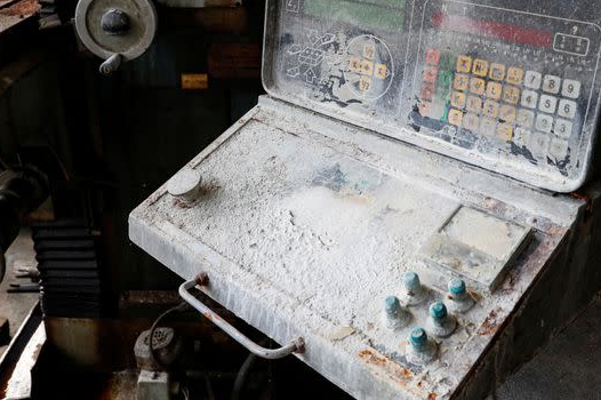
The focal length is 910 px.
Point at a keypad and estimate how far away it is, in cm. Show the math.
Position in the image: (501, 102)
Opposite edges: (421, 78), (575, 126)
Span in the image = √((575 - 421)² + (126 - 78)²) = 161 px
Actual span ≈ 18.6 cm
Distance from the camera = focal length × actual span / span in the image = 910 × 18.6 / 161 = 105.1 cm
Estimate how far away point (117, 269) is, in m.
1.799
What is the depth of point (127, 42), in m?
1.442
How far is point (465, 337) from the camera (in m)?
0.909
